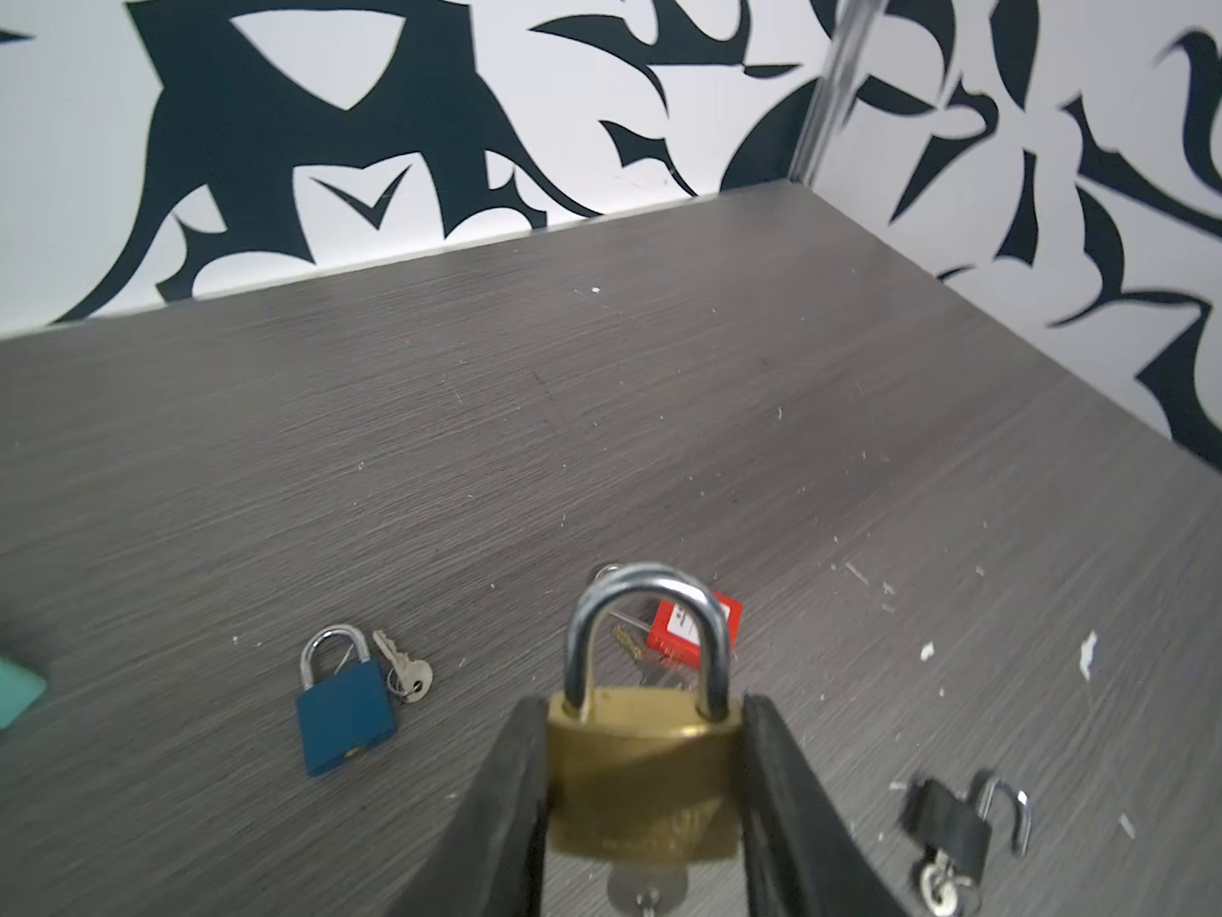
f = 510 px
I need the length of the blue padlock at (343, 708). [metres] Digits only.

0.068

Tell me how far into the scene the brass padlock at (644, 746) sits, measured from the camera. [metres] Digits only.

0.087

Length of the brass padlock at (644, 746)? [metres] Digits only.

0.050

